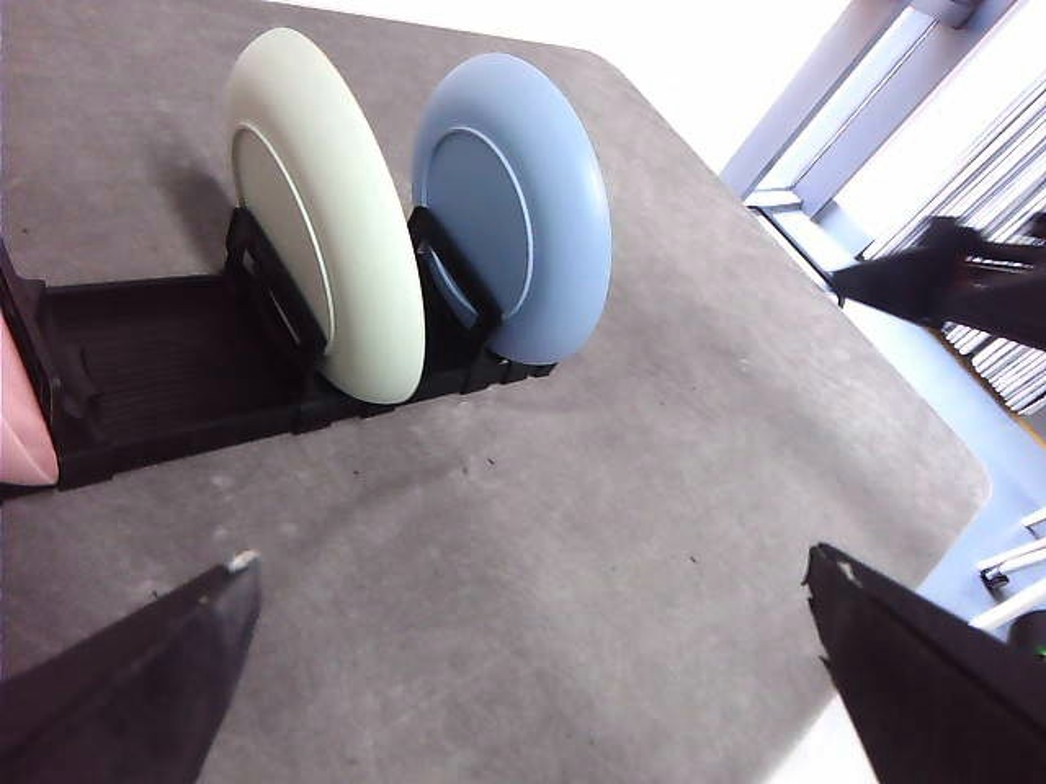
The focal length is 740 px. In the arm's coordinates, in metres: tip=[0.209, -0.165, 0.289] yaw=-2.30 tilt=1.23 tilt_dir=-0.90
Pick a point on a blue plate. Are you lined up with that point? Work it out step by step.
Blue plate: at (507, 167)
Going straight down, the gripper lands: below the picture
Error right in the picture ≈ 0.021 m
Error up in the picture ≈ 0.328 m
Picture right, in the arm's axes = (cos(yaw), sin(yaw)) = (cos(-2.30), sin(-2.30)) = (-0.666, -0.746)
Picture up, in the arm's axes = (-sin(yaw), cos(yaw)) = (0.746, -0.666)
Move = error right · picture right + error up · picture up = 0.021 · (-0.666, -0.746) + 0.328 · (0.746, -0.666) = (0.231, -0.234) m
Target = tip + move = (0.209, -0.165) + (0.231, -0.234) = (0.440, -0.399) m
Length of the move = √(0.231² + (-0.234)²) = 0.329 m
Lined up (within 0.02 m)? 0.329 ≥ 0.02, so no
